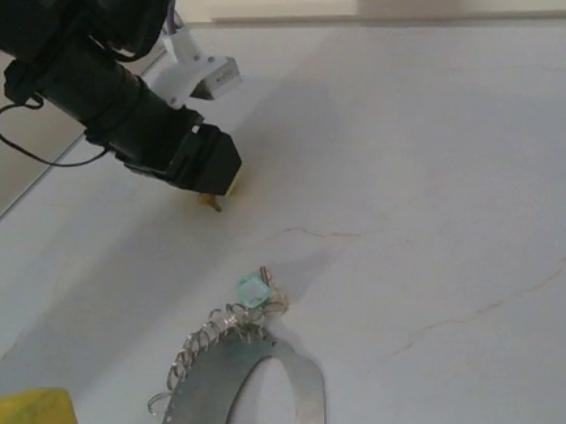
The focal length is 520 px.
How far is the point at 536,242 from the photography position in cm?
34.2

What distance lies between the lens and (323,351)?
35.6 cm

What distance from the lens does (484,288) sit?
0.336m

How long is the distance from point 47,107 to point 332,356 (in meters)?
0.631

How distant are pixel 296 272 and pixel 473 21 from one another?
13.69 inches

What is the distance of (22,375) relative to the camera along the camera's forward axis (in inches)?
18.32

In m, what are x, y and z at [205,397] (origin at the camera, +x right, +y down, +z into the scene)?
(-0.055, 0.133, 0.367)

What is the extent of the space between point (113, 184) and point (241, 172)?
0.577 feet

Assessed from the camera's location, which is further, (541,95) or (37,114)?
(37,114)

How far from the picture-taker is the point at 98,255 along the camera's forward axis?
1.755 ft

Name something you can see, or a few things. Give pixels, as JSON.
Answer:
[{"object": "keyring", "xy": [309, 422]}]

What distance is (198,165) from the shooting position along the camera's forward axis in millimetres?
449

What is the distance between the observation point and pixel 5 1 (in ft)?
1.068

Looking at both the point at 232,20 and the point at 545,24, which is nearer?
the point at 545,24

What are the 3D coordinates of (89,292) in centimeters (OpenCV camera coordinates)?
(-18.4, 7.8, 50.2)

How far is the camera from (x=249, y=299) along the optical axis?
15.95 inches

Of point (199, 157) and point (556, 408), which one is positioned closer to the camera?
point (556, 408)

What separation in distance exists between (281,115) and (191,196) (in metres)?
0.132
